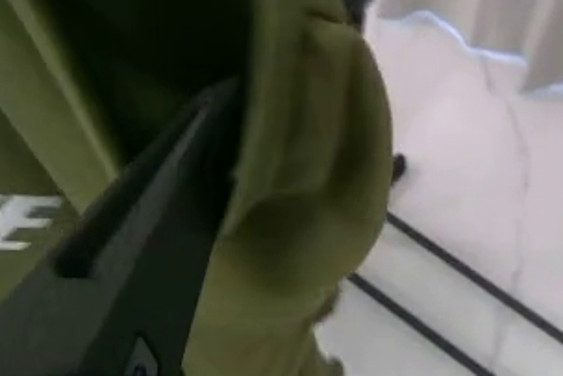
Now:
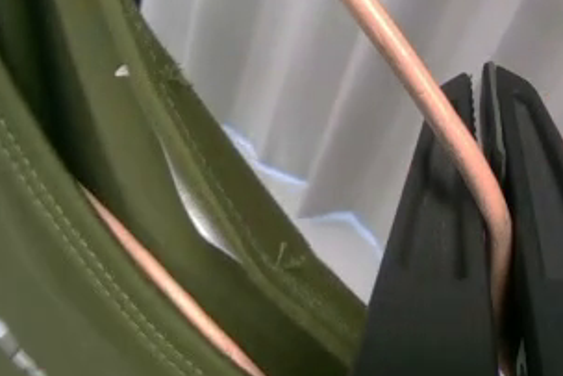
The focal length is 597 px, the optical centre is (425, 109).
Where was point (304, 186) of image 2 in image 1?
[521, 62]
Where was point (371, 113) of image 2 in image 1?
out of view
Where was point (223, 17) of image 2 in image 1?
out of view
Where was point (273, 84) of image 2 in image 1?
out of view
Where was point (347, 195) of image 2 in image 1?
out of view
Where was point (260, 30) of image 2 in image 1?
out of view
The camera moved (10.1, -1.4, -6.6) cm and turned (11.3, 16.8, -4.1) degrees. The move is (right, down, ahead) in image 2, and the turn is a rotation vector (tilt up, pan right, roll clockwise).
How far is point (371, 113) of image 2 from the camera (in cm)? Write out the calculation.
Match in image 1: out of view, so can't triangulate
Estimated depth ≈ 134.5 cm
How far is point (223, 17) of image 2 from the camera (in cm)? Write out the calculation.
Match in image 1: out of view, so can't triangulate
Estimated depth ≈ 136.8 cm
